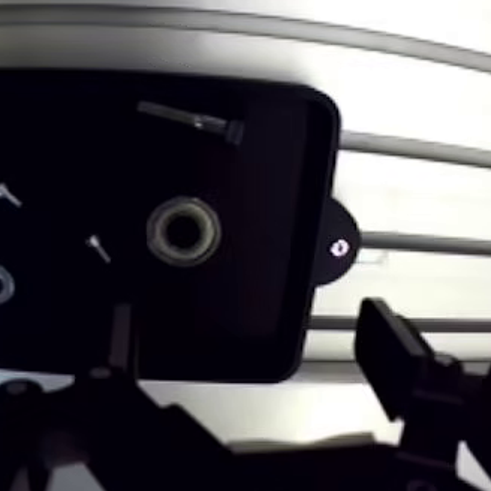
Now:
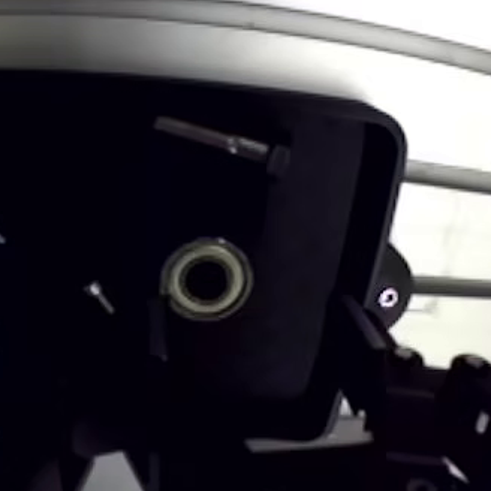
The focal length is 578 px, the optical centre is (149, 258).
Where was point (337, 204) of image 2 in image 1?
[289, 168]
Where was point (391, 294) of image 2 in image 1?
[342, 244]
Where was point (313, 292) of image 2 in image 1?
[274, 243]
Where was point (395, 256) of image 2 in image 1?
[343, 213]
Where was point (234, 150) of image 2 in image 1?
[200, 125]
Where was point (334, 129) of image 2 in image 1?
[282, 107]
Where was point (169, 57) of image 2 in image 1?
[149, 55]
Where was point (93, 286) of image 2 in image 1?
[93, 239]
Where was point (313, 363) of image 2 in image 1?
[279, 305]
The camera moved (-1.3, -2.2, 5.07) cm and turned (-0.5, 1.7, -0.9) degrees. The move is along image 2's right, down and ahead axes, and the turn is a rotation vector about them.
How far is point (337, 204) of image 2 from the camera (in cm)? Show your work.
In image 1: (289, 168)
Lens distortion: too large to triangulate
Estimated depth ≈ 20.3 cm
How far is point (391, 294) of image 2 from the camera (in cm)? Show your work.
In image 1: (342, 244)
Lens distortion: too large to triangulate
Estimated depth ≈ 21.9 cm
